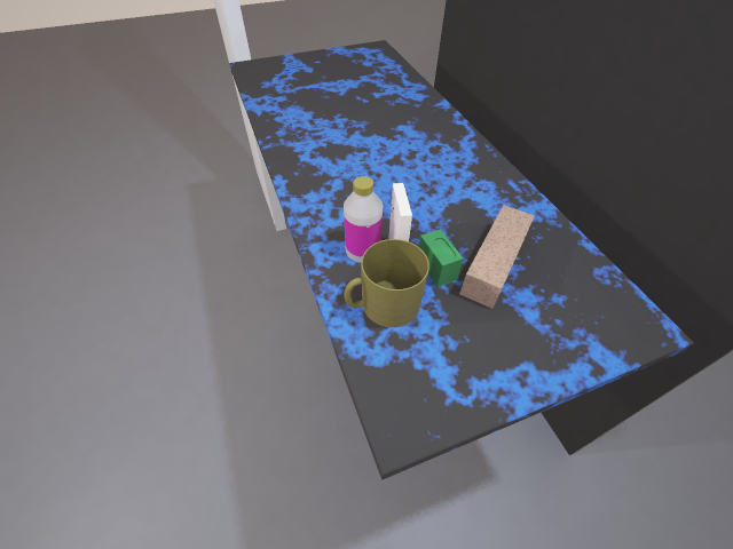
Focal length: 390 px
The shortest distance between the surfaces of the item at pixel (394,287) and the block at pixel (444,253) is 3.6 cm.
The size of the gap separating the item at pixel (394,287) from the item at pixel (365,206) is 4.6 cm.
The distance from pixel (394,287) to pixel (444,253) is 9.8 cm.
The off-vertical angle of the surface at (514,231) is 90°.
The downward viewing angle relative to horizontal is 51°.
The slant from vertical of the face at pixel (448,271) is 0°.
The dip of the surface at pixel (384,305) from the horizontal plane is 89°.
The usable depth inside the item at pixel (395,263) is 9.5 cm.
